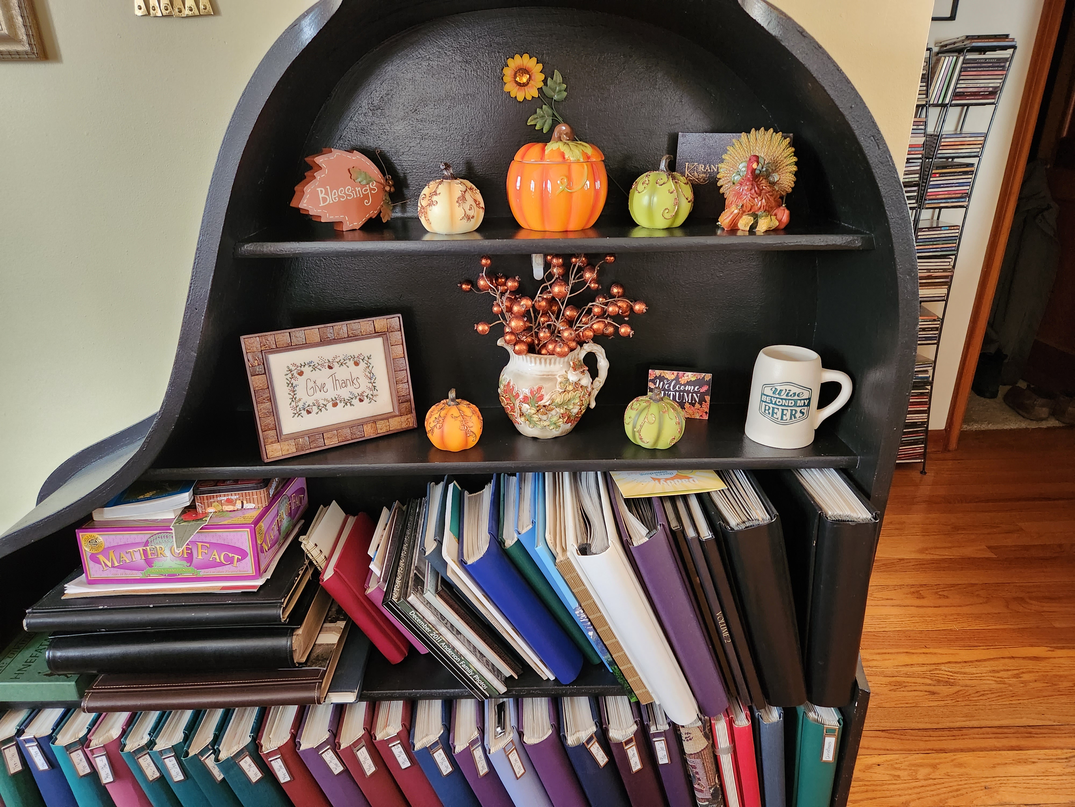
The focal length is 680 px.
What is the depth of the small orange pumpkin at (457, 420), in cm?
109.4
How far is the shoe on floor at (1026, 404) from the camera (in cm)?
361.7
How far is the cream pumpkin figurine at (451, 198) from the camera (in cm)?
101.1
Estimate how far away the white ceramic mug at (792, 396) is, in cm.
108.6
